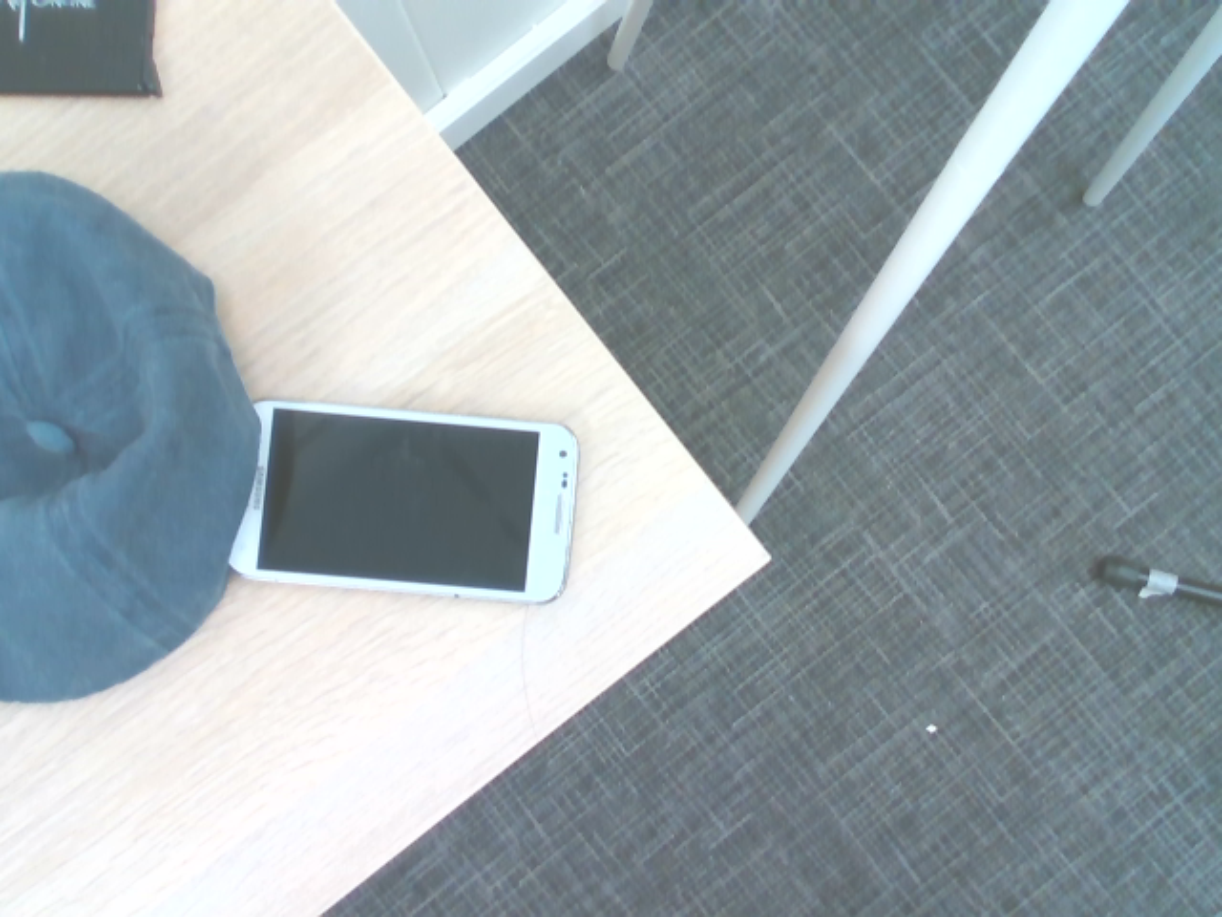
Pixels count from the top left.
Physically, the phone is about 11.6 centimeters in length.
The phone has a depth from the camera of 43.0 centimeters.
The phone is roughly 6.7 centimeters across.
